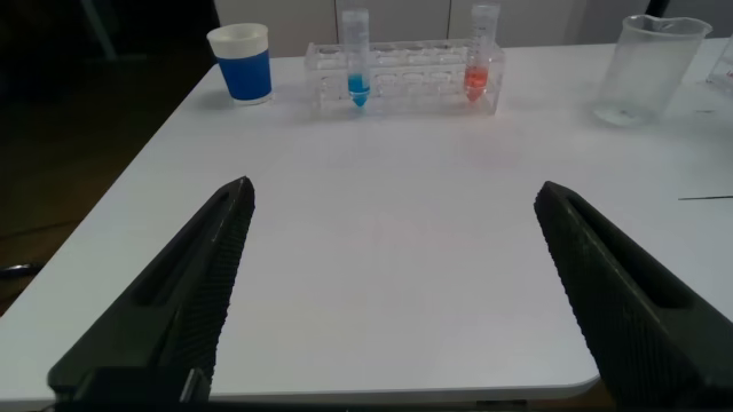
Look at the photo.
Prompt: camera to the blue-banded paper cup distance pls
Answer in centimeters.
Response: ~45.7 cm.

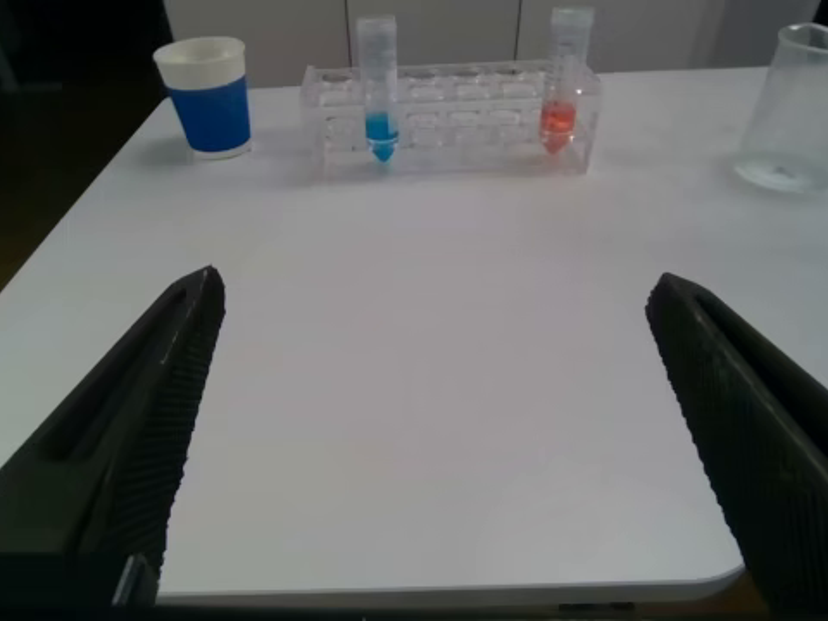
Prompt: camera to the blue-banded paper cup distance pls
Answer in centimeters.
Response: ~45.7 cm.

